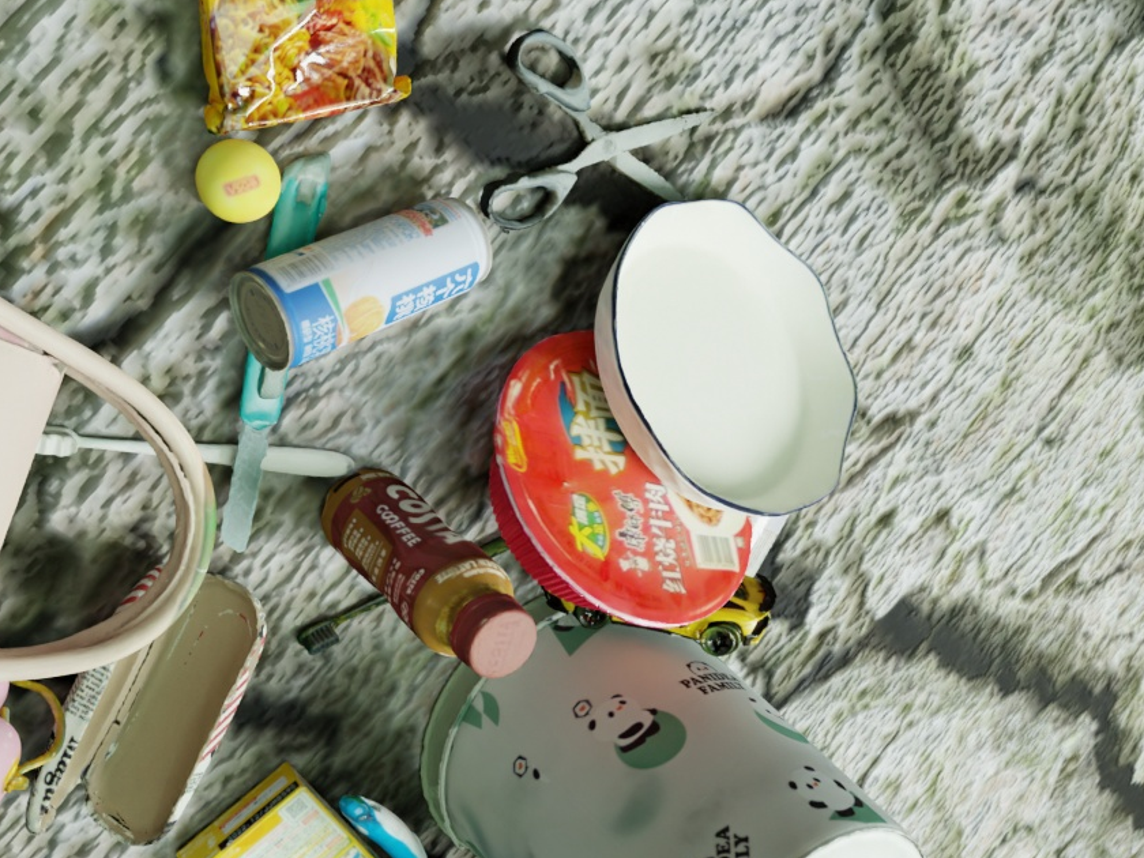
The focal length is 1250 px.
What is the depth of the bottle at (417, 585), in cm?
68.7
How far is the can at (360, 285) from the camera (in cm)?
65.4
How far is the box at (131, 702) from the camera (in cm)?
67.5
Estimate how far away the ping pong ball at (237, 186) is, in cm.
61.5
